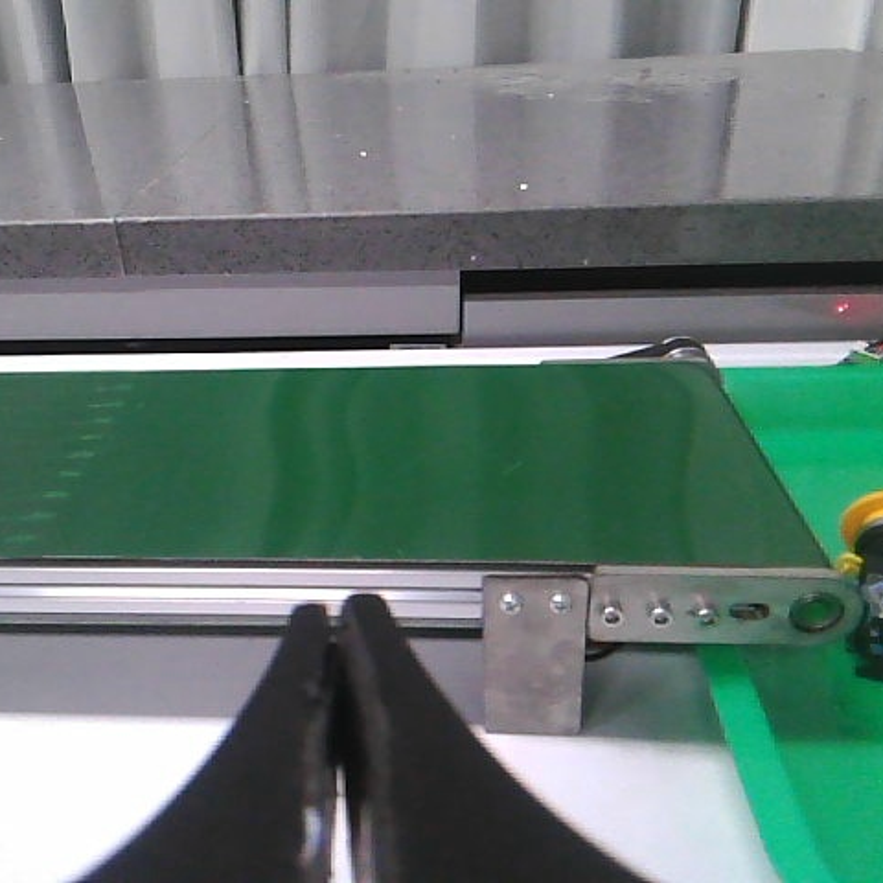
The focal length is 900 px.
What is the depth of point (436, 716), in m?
0.084
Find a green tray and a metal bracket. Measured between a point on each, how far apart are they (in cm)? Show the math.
Green tray: at (825, 775), depth ≈ 29.0 cm
Metal bracket: at (539, 648), depth ≈ 29.9 cm
Difference in the image plane ≈ 9.6 cm
Depth difference = 29.9 - 29.0 = 0.9 cm
Straight-line distance = √(difference in the image plane² + depth difference²) = √(9.6² + 0.9²) = 9.6 cm
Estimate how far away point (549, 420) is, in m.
0.369
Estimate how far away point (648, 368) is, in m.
0.404
